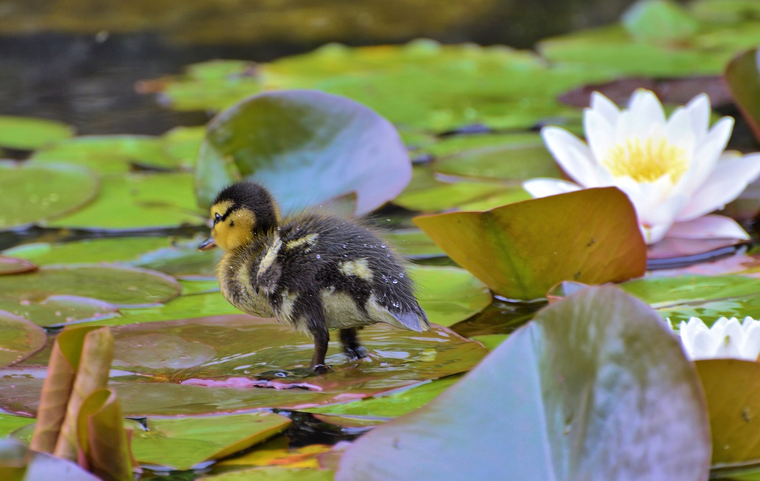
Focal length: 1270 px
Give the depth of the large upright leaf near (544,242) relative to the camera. 703 millimetres
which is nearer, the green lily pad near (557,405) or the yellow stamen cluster the green lily pad
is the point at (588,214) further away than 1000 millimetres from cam no
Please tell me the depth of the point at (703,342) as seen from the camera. 583 millimetres
